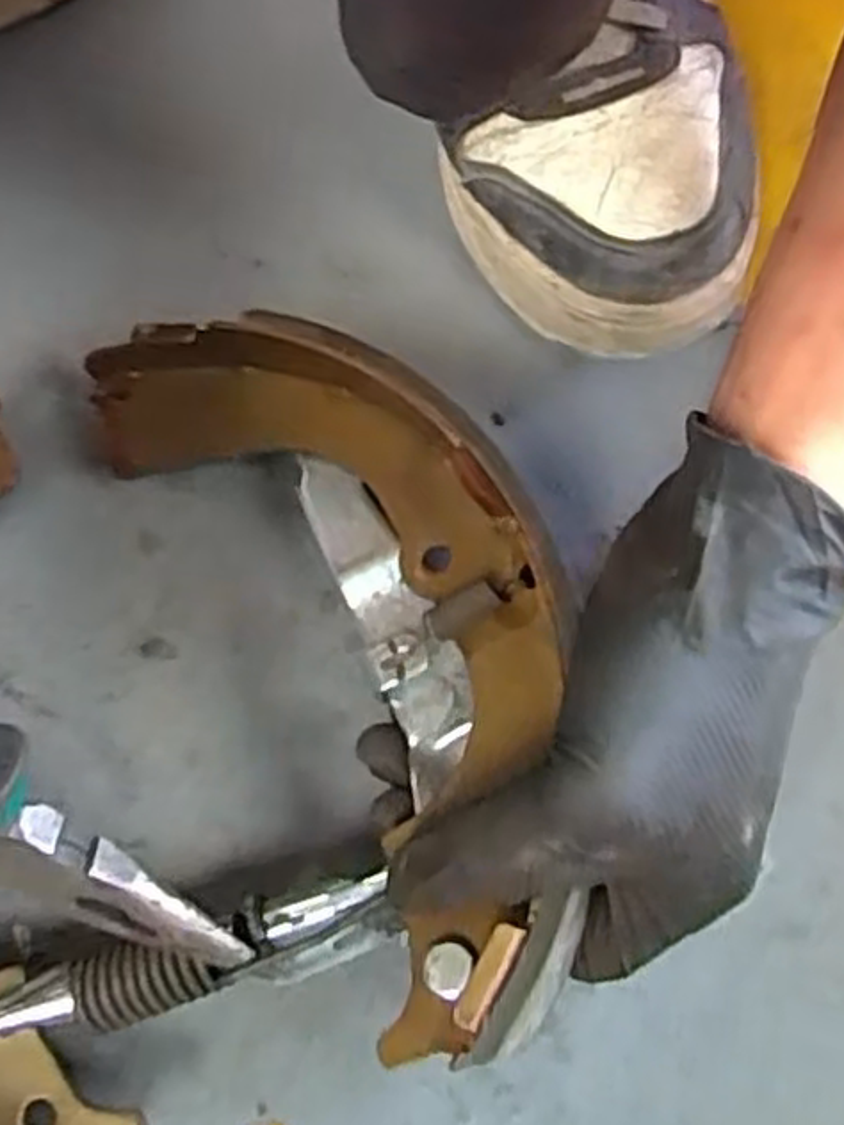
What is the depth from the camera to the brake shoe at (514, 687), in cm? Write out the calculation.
Edges: (171, 323), (506, 1055)
True span across the view ≈ 22.5 cm
Span in the image = sqrt((506 - 171)^2 + (1055 - 323)^2) = 805 px
Focal length ≈ 1150 px
Distance from the camera = focal length * true span / span in the image = 1150 * 22.5 / 805 = 32.1 cm
